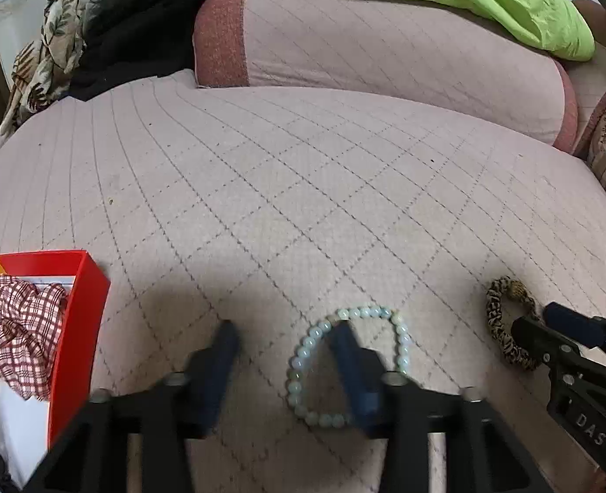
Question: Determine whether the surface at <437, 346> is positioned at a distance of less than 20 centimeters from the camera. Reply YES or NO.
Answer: YES.

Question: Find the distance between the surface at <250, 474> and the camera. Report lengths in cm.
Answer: 8.0 centimeters.

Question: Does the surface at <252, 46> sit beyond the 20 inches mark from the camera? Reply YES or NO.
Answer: NO.

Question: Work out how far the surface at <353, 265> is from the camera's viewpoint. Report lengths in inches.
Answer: 5.8 inches.

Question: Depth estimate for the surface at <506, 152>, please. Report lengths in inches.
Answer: 10.3 inches.

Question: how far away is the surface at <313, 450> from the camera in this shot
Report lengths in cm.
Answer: 8.9 centimeters.

